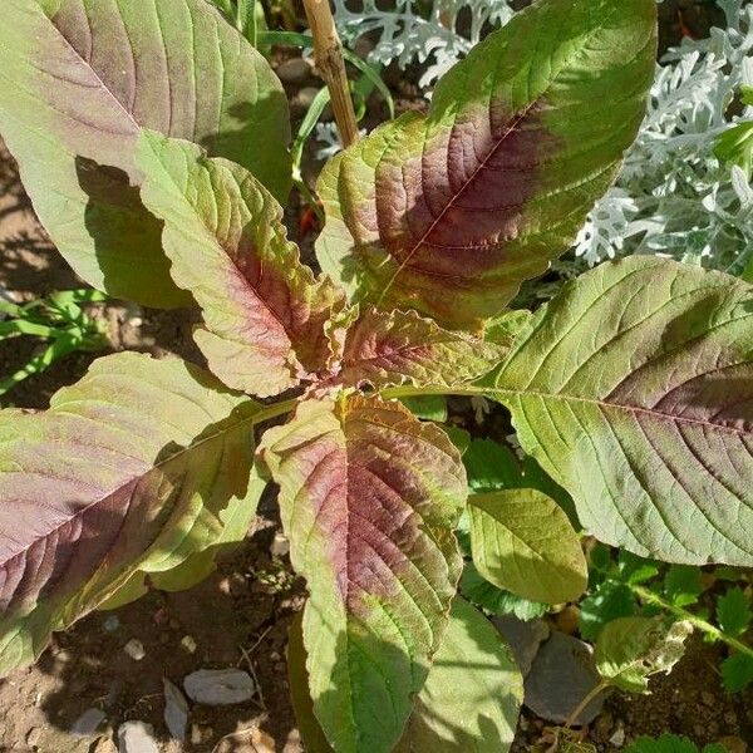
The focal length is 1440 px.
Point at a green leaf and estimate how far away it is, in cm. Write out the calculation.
Position in the image: (239, 270)
Endpoints: (151, 132), (299, 380)
Size in the image = √((299 - 151)² + (380 - 132)²) = 289 px
Actual size ≈ 10.0 cm
Depth = focal length · actual size / size in the image = 1440 · 10.0 / 289 = 49.8 cm
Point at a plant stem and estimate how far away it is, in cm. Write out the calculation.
Position in the image: (585, 703)
Endpoints: (565, 728), (605, 680)
Size in the image = √((605 - 565)² + (728 - 680)²) = 62 px
Actual size ≈ 2.7 cm
Depth = focal length · actual size / size in the image = 1440 · 2.7 / 62 = 62.7 cm
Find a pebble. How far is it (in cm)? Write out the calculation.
Position in the image: (562, 680)
Endpoints: (561, 722), (564, 634)
Size in the image = √((564 - 561)² + (722 - 634)²) = 88 px
Actual size ≈ 4.1 cm
Depth = focal length · actual size / size in the image = 1440 · 4.1 / 88 = 67.1 cm
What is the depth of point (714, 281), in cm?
51.2
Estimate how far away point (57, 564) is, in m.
0.497
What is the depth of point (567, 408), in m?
0.529
